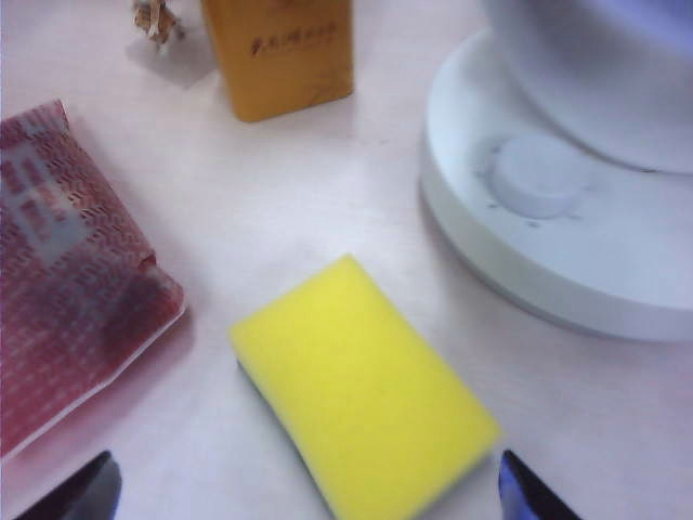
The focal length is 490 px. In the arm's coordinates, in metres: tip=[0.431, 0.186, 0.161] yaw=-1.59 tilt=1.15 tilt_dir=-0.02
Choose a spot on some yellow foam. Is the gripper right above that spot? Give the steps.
Yellow foam: pixel (381, 419)
Going straight down, the gripper lands at: (327, 517)
Error right in the image ~ 0.019 m
Error up in the image ~ 0.033 m
Image right, in the arm's axes = (cos(yaw), sin(yaw)) = (cos(-1.59), sin(-1.59)) = (-0.019, -1.000)
Image up, in the arm's axes = (-sin(yaw), cos(yaw)) = (1.000, -0.019)
Move = error right * image right + error up * image up = 0.019 * (-0.019, -1.000) + 0.033 * (1.000, -0.019) = (0.033, -0.020) m
Goal = tip + move = (0.431, 0.186) + (0.033, -0.020) = (0.464, 0.166) m
Length of the move = sqrt(0.033**2 + (-0.020)**2) = 0.039 m
Lined up (within 0.02 m)? 0.039 >= 0.02, so no
